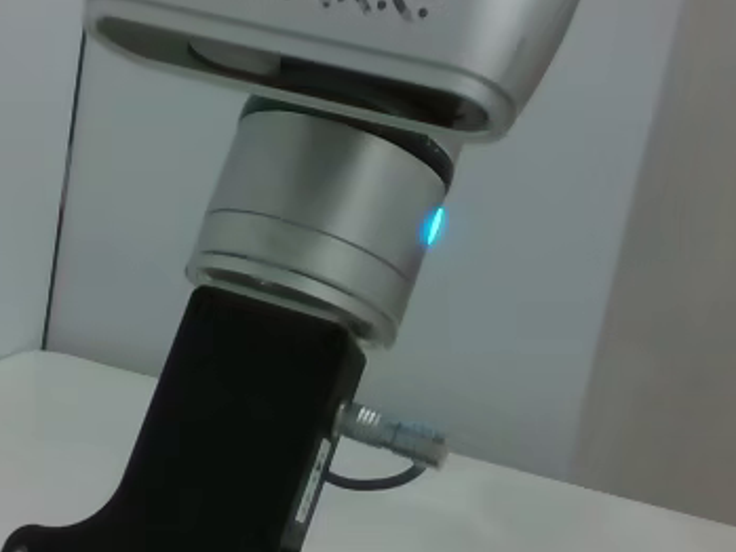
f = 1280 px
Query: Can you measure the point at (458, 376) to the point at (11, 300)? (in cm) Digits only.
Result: 31
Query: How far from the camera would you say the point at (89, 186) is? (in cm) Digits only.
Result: 89
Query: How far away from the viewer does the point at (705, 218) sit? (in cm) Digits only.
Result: 170
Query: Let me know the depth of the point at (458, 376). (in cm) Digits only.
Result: 91
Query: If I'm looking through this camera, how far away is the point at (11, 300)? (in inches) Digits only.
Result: 34
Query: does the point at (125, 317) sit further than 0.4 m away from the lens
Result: Yes.
